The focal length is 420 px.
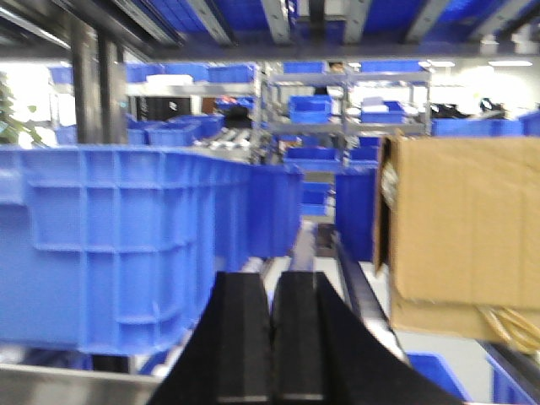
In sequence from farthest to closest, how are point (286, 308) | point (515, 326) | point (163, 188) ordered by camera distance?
point (515, 326), point (163, 188), point (286, 308)

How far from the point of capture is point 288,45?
1.048 meters

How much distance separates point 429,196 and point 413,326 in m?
0.136

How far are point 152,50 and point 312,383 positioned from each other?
1.114 metres

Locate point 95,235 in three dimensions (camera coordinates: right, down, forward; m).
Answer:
(-0.140, 0.041, 0.340)

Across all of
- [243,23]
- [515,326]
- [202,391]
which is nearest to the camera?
[202,391]

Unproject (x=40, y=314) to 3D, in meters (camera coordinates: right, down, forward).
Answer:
(-0.190, 0.108, 0.351)

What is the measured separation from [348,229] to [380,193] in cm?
33.6

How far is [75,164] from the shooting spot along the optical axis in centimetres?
33.6

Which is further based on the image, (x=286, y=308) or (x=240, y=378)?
(x=286, y=308)

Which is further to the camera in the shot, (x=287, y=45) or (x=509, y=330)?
(x=287, y=45)

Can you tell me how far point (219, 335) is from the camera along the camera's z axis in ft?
0.285

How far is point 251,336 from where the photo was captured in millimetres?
86

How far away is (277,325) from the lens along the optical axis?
0.301 feet

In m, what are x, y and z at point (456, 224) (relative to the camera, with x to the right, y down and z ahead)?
(0.184, 0.038, 0.408)

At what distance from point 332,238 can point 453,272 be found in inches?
27.96

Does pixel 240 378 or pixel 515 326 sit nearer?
pixel 240 378

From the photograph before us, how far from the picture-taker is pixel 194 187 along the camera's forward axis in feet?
1.321

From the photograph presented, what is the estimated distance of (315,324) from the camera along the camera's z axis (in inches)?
3.65

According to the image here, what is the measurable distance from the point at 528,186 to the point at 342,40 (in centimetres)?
73.1

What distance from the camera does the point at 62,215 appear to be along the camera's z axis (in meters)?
0.342

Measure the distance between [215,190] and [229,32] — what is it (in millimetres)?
640

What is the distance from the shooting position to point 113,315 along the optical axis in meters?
0.342
